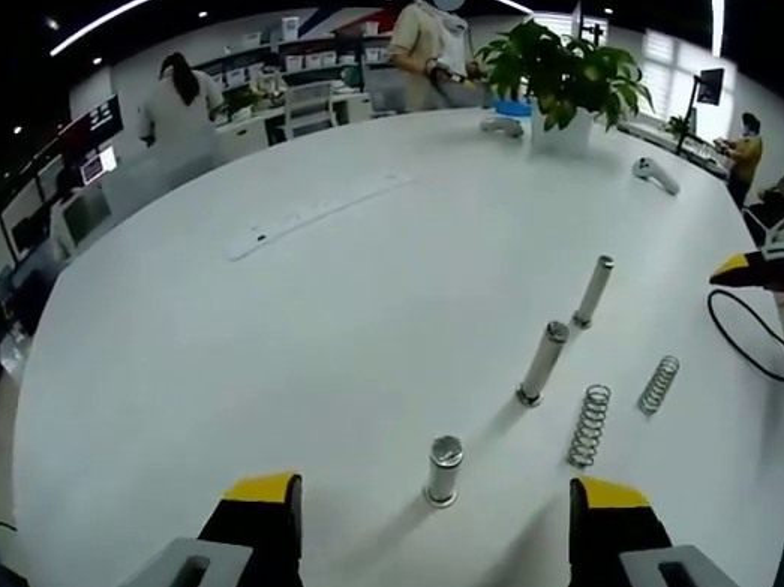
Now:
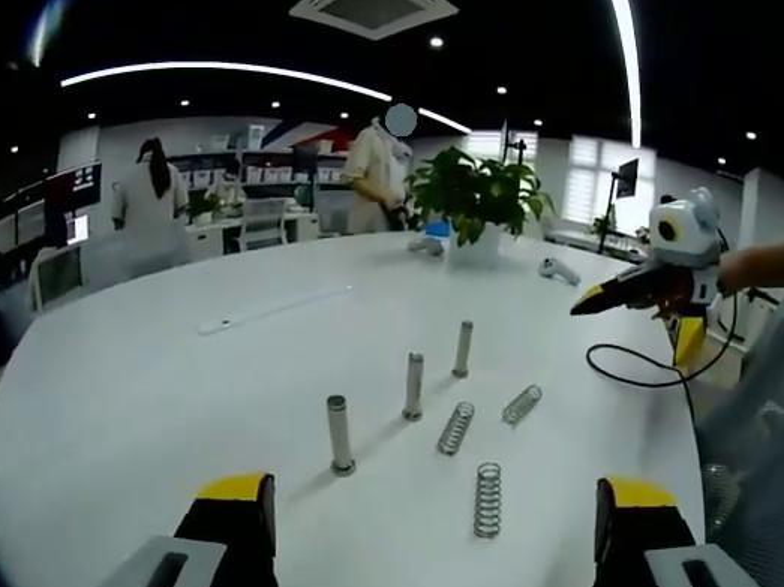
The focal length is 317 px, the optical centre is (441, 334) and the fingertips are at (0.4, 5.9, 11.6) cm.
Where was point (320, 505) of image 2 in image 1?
[414, 552]
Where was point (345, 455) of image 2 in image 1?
[447, 491]
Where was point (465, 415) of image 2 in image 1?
[601, 406]
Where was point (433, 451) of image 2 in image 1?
[560, 460]
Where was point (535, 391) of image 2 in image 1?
[672, 363]
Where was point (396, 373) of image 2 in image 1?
[492, 312]
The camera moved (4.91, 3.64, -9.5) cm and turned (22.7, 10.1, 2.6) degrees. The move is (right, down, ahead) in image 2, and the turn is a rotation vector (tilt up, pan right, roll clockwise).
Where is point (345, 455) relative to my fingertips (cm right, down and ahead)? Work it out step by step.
Match in image 1: (447, 491)
Lens distortion: small
With the camera's turn undone = (447, 491) rotated by (-22.7, -10.1, -2.6) degrees = (395, 704)
Parallax in y = 704 - 455 = 249 px
Pixels from centre = 704 - 334 = 370 px
Depth = (focal length · move down - pixels from centre · move ahead) / parallax = (317 · 3.64 - 370 · (-9.5)) / 249 = (1153.88 - (-3515)) / 249 = 4668.88 / 249 = 18.8 cm
Right of the camera ≈ -6.2 cm
Down from the camera ≈ 7.8 cm
From the fingertips = (right, down, depth) - fingertips = (-6.2, 7.8, 18.8) - (0.4, 5.9, 11.6) = (-6.6, 1.9, 7.2) cm
Between the fingers? no
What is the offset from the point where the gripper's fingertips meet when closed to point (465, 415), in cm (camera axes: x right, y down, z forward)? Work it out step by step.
Match in image 1: (601, 406)
Lens distortion: significant, but it mostly cancels in the depth
With the camera's turn undone = (601, 406) rotated by (-22.7, -10.1, -2.6) degrees = (564, 540)
Parallax in y = 540 - 415 = 125 px
Pixels from centre = 540 - 334 = 206 px
Depth = (focal length · move down - pixels from centre · move ahead) / parallax = (317 · 3.64 - 206 · (-9.5)) / 125 = (1153.88 - (-1957)) / 125 = 3110.88 / 125 = 24.9 cm
Right of the camera = (x - centre x) · depth / focal length = (465 - 441) · 24.9 / 317 = 1.9 cm
Down from the camera = (y - centre y) · depth / focal length = (415 - 334) · 24.9 / 317 = 6.4 cm
From the fingertips = (right, down, depth) - fingertips = (1.9, 6.4, 24.9) - (0.4, 5.9, 11.6) = (1.5, 0.5, 13.3) cm
Between the fingers? no
